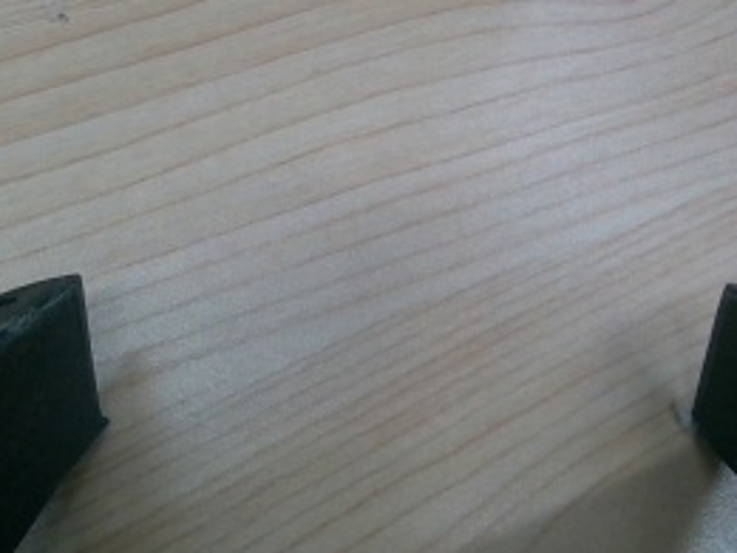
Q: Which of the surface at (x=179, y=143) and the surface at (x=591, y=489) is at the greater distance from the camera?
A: the surface at (x=179, y=143)
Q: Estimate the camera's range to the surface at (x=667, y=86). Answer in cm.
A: 12.9 cm
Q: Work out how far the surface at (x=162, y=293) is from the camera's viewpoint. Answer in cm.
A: 10.3 cm
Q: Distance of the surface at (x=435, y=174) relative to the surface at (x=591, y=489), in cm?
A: 6.0 cm
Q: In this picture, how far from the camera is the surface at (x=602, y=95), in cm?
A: 12.7 cm
